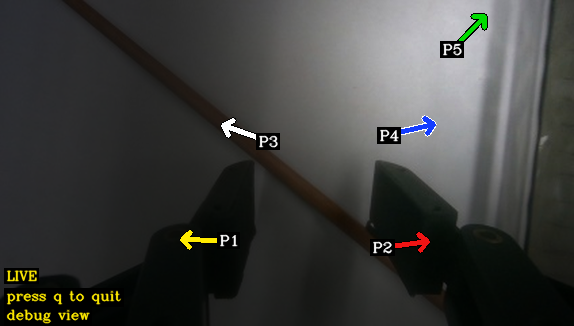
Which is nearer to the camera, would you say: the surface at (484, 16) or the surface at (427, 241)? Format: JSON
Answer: {"estimate": "surface at (427, 241)"}
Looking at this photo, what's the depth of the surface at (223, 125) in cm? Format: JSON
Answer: {"estimate_cm": 11.7}
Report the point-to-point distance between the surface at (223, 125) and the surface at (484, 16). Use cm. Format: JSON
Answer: {"estimate_cm": 11.8}
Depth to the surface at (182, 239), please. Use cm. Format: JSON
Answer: {"estimate_cm": 6.1}
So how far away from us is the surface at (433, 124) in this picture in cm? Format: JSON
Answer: {"estimate_cm": 12.2}
